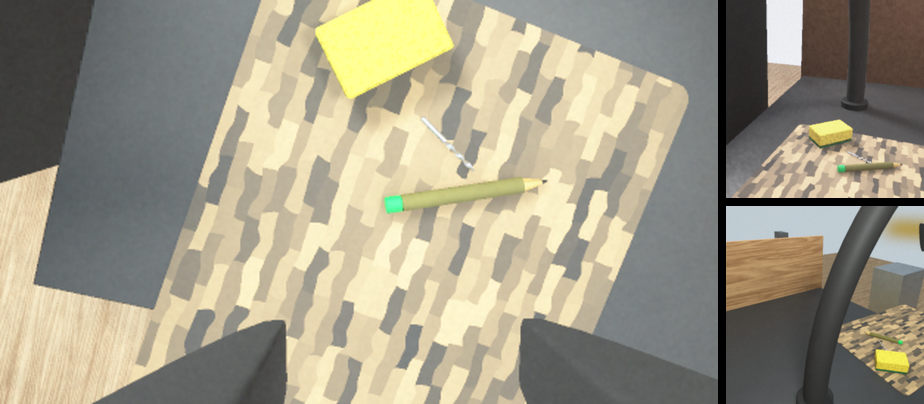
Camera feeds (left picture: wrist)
Right or left: which way to slide the gripper toward the drill bit seen at <443, 140>?
A: left B: right
=> B
The marker seen at <461, 193> — depth?
A: 14.2 centimetres B: 25.2 centimetres C: 8.0 centimetres D: 44.6 centimetres
=> D
How much more must the gripper move forward for its fingers to be level with the drill bit seen at <443, 140>?
A: 15.8 centimetres B: 68.9 centimetres C: 33.0 centimetres
=> C
How far is the sponge seen at <384, 37> from me, looking through this camera?
A: 8.0 centimetres B: 13.8 centimetres C: 40.6 centimetres D: 23.6 centimetres
=> C
so is the marker seen at <461, 193> left of the tool tip or what
A: Yes B: No
=> B
